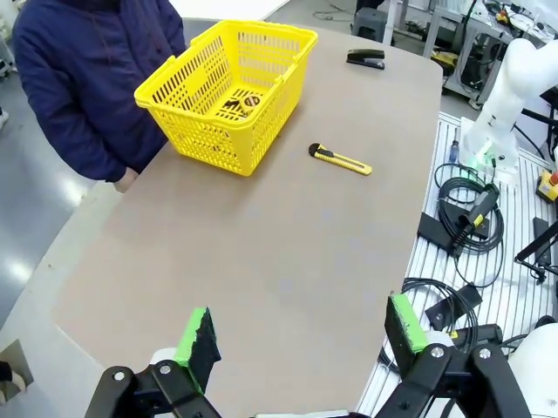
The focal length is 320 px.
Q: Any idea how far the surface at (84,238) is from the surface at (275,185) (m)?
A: Around 1.49 metres.
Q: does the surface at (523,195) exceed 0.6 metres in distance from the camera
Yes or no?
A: Yes.
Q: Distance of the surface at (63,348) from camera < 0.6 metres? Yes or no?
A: No.
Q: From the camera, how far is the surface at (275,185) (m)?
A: Around 0.64 metres.
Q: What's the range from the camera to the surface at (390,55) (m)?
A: Around 0.91 metres.
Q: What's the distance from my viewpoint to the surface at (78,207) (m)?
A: Around 1.73 metres.
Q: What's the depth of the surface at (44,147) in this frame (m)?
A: Around 2.05 metres.
